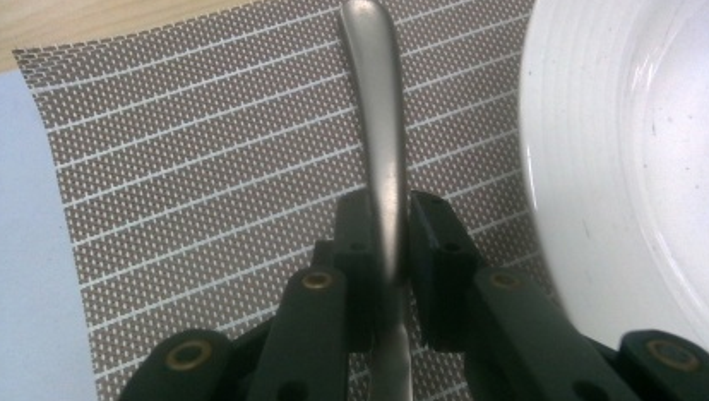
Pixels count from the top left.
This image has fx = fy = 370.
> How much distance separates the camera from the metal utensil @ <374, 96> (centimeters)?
10.9
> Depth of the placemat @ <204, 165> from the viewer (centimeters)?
11.4
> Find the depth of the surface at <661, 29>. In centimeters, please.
10.4
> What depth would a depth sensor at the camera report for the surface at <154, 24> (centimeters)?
12.4
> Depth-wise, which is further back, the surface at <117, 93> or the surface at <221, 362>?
surface at <117, 93>
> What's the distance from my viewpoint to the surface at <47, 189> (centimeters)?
11.1
